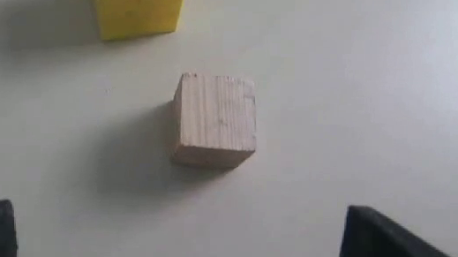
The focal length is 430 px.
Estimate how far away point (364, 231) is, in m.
0.11
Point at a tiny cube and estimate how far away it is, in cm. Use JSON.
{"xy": [213, 107], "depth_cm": 28.1}
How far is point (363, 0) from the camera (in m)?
0.39
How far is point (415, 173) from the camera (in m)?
0.34
